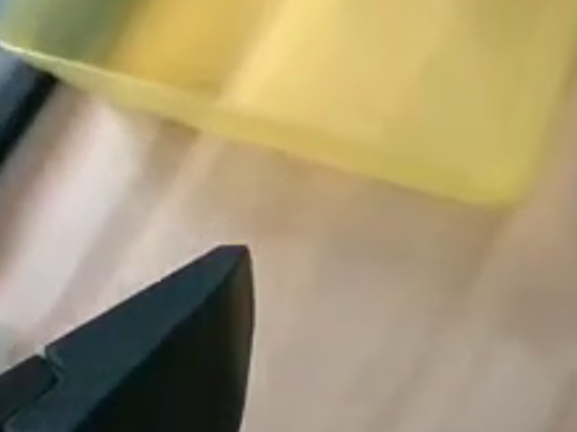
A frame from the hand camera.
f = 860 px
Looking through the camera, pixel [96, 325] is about 87 mm away.
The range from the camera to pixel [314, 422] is 362 mm.
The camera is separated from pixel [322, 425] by 360 mm.
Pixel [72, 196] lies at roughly 455 mm from the camera.
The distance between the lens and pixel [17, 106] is 478 mm.
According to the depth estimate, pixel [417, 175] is 371 mm from the camera.
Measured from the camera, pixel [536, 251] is 345 mm away.
